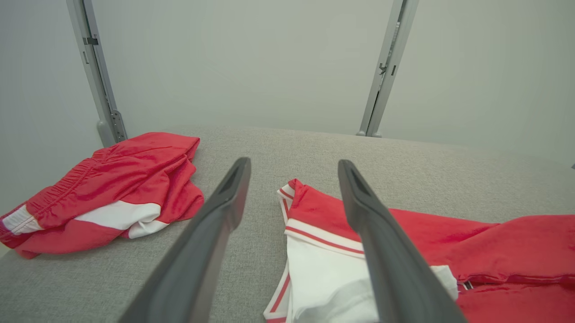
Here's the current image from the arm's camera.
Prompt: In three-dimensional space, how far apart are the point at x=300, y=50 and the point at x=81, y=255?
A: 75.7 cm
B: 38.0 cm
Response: A

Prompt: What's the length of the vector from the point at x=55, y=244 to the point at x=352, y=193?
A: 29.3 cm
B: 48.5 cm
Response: A

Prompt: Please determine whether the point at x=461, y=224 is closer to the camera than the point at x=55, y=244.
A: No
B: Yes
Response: A

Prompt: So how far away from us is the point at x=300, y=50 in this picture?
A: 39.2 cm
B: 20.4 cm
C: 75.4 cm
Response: C

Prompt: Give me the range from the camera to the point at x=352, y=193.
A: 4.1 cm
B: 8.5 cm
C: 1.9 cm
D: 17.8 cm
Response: B

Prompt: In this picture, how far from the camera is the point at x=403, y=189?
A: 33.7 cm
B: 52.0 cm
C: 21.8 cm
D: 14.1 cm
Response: A

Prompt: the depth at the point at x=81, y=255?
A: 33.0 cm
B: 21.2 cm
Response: B

